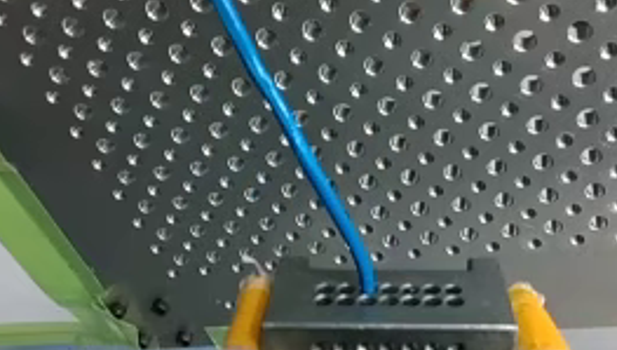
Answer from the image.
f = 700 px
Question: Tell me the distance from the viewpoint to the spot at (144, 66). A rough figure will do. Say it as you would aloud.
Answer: thirty-one centimetres

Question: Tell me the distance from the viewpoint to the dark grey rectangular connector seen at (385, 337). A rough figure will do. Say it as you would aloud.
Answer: eleven centimetres

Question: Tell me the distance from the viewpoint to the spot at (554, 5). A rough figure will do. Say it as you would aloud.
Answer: twenty-five centimetres

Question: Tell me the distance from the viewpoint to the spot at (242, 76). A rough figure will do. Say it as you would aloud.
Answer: thirty-one centimetres

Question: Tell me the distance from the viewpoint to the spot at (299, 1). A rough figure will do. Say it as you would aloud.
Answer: twenty-eight centimetres

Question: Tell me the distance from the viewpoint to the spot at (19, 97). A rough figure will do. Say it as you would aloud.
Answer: thirty-four centimetres

